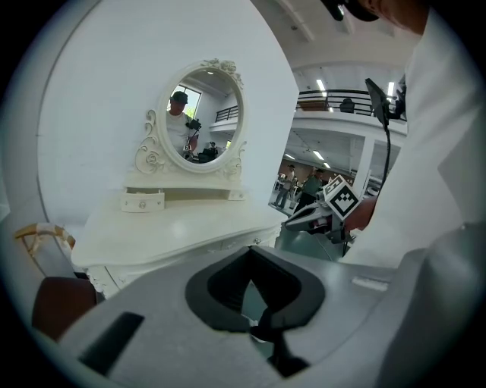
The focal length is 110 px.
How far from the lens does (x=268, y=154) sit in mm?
1120

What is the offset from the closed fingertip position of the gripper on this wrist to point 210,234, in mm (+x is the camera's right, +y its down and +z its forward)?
(-144, 107, 307)

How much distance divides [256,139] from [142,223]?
0.959 meters

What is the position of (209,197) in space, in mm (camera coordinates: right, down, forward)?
(-240, 34, 739)

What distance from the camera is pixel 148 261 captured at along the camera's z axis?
0.235 metres

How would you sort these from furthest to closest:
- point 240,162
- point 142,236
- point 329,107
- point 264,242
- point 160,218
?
point 329,107
point 240,162
point 264,242
point 160,218
point 142,236

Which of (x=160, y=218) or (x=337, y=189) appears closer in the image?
(x=337, y=189)

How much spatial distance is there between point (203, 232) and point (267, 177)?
993 millimetres

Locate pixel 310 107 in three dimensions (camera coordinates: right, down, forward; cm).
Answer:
(216.1, -284.3, 294.5)

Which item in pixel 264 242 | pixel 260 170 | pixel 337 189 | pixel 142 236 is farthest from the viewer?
pixel 260 170

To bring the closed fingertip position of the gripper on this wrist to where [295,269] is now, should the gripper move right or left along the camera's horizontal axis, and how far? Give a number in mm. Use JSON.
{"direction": "right", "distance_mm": 24}

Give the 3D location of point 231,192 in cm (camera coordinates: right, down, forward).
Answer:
(-9.6, -0.7, 77.4)

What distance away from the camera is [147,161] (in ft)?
1.527

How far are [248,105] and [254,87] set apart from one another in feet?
0.711

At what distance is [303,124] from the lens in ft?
9.888

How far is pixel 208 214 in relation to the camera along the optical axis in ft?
1.793

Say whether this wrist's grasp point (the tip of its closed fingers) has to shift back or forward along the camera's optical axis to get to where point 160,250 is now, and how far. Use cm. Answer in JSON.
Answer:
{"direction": "forward", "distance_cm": 16.0}

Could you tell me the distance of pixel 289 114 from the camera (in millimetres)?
1152

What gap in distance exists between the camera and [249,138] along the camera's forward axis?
877 millimetres

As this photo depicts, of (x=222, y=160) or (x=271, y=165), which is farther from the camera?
(x=271, y=165)

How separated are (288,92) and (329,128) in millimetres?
2400

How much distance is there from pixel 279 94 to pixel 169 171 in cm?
120.6

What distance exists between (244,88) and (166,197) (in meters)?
0.890

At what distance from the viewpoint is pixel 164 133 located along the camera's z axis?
472 mm

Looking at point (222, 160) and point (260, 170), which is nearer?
point (222, 160)

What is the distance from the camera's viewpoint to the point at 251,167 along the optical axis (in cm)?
102.0

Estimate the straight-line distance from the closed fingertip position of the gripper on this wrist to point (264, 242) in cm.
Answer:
64.6
